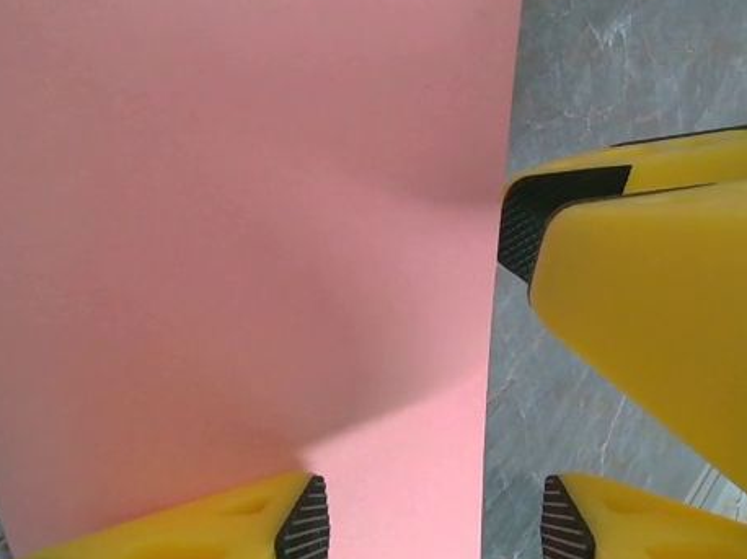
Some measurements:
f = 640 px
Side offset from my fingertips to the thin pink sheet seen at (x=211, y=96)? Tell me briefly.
Around 30mm to the left.

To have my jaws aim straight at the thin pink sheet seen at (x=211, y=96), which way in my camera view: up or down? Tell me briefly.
Shift up.

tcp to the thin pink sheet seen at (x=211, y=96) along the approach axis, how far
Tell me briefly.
Looks like 17mm.

